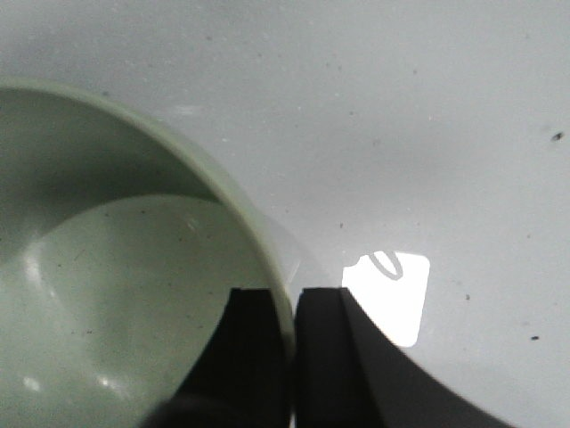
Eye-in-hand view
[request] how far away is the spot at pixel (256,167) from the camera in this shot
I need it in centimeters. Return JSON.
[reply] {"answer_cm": 17.7}
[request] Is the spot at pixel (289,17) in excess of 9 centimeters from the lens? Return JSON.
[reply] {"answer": true}
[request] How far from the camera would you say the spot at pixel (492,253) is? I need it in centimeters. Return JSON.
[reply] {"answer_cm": 17.8}
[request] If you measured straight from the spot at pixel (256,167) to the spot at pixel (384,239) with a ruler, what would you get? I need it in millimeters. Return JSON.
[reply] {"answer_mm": 60}
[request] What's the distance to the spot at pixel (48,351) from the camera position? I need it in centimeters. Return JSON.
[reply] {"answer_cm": 15.6}
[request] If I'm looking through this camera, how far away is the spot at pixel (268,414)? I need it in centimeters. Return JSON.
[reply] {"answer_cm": 7.0}
